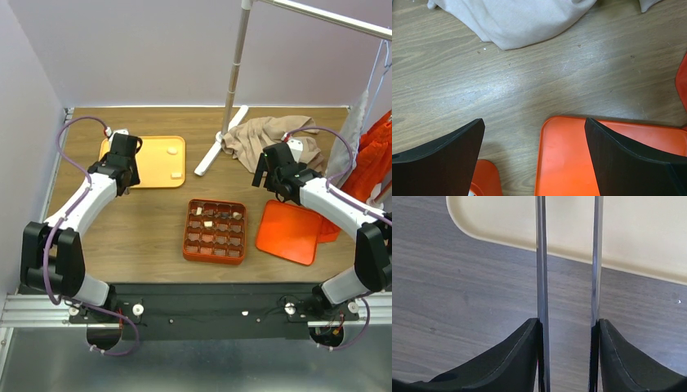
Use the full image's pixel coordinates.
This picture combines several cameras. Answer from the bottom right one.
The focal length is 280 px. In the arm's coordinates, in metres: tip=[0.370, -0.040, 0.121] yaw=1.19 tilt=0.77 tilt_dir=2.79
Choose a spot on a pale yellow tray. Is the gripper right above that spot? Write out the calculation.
Pale yellow tray: pixel (671, 196)
Spot straight below the gripper: (577, 299)
Offset right in the image ≈ 0.080 m
Offset up in the image ≈ 0.090 m
Image right, in the arm's axes = (cos(yaw), sin(yaw)) = (cos(1.19), sin(1.19)) = (0.372, 0.928)
Image up, in the arm's axes = (-sin(yaw), cos(yaw)) = (-0.928, 0.372)
Move = offset right · image right + offset up · image up = 0.080 · (0.372, 0.928) + 0.090 · (-0.928, 0.372) = (-0.054, 0.108) m
Target = tip + move = (0.370, -0.040) + (-0.054, 0.108) = (0.316, 0.068) m
Length of the move = √((-0.054)² + 0.108²) = 0.121 m
Lined up (within 0.02 m)? 0.121 ≥ 0.02, so no
